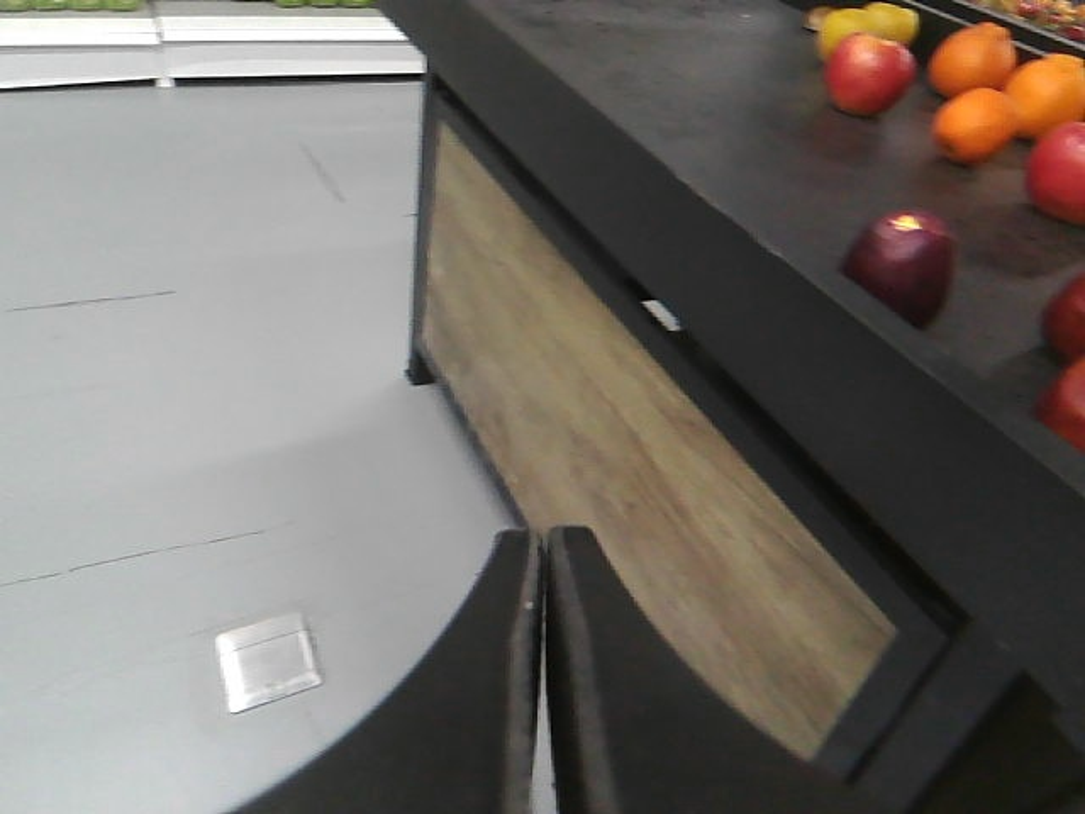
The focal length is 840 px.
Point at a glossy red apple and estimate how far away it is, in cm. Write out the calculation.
Location: (1057, 160)
Endpoints: (1055, 128), (1055, 216)
Span in the image = 216 - 128 = 88 px
Actual span ≈ 8.2 cm
Distance from the camera = focal length · actual span / span in the image = 840 · 8.2 / 88 = 78.3 cm
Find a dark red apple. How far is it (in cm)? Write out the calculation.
Location: (868, 68)
Endpoints: (826, 63), (905, 87)
Span in the image = √((905 - 826)² + (87 - 63)²) = 83 px
Actual span ≈ 9.4 cm
Distance from the camera = focal length · actual span / span in the image = 840 · 9.4 / 83 = 95.1 cm
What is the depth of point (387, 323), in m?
1.737
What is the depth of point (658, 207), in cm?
64.8
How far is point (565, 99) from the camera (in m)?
0.757
